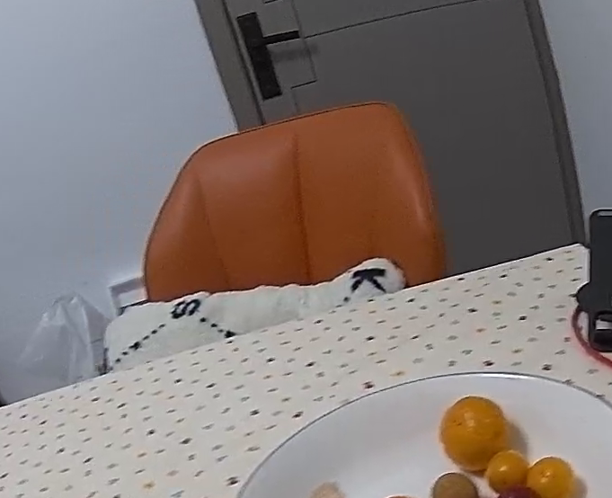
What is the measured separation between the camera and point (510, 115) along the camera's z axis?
178.4cm

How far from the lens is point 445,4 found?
1704mm

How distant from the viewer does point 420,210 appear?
2.608 ft

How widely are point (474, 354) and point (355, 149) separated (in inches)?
18.32

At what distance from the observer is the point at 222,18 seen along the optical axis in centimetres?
170.4

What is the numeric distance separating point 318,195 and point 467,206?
3.306 feet

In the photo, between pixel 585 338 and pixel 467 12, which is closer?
pixel 585 338

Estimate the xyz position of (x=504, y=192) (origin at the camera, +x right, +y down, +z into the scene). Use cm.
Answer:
(55.6, -17.3, 184.4)

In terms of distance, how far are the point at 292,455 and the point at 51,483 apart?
23.0cm

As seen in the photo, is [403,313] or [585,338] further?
[403,313]

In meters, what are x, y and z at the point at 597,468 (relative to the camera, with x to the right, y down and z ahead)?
(0.143, 0.100, 0.292)

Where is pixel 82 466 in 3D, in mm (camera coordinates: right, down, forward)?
(-175, 165, 481)

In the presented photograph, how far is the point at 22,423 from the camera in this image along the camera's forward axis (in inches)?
23.70

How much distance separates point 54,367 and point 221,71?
905mm

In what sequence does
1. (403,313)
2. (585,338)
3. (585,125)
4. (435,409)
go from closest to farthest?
(435,409)
(585,338)
(403,313)
(585,125)

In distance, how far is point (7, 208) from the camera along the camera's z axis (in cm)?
182.8

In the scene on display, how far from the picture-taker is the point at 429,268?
0.79 m

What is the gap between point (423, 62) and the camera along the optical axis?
1748 mm

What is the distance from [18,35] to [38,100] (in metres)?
0.20

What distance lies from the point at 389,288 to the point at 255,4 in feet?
3.81

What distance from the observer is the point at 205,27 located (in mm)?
1710

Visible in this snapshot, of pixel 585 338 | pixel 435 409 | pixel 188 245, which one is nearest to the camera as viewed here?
pixel 435 409

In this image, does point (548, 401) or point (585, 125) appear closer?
point (548, 401)
